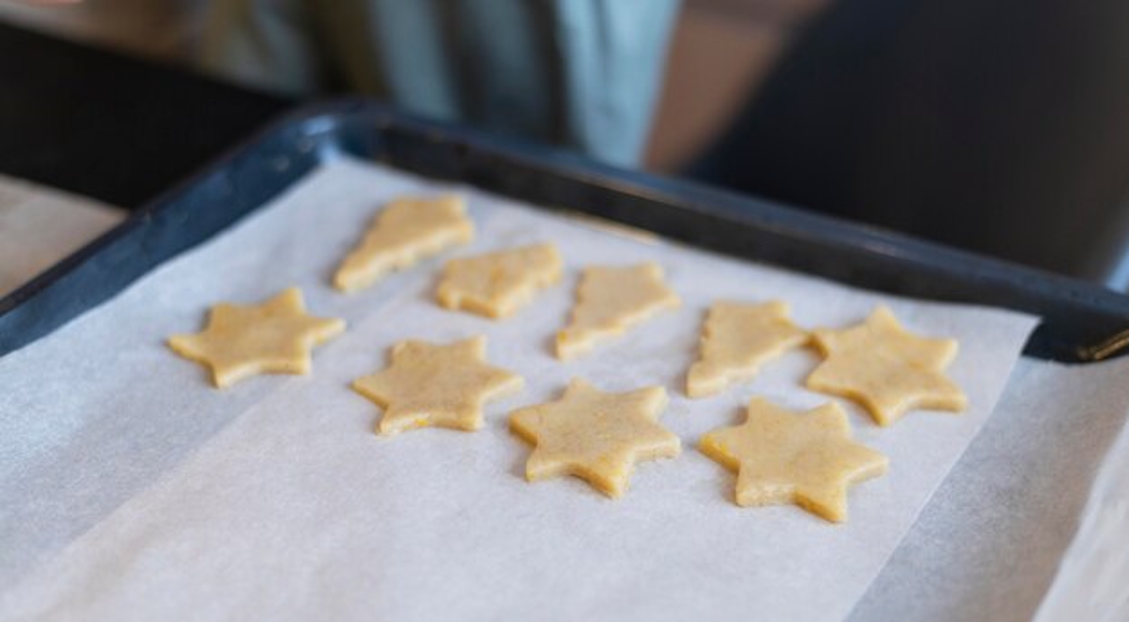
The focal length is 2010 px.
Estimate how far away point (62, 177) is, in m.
0.836
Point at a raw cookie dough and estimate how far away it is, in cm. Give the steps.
Position in the image: (794, 458)
Edge pixels: (702, 442), (882, 473)
Apparent size = √((882 - 702)² + (473 - 442)²) = 183 px
True size ≈ 6.3 cm
Depth = focal length · true size / apparent size = 2010 · 6.3 / 183 = 69.2 cm
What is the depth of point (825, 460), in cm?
68.9
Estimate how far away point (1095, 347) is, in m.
0.735
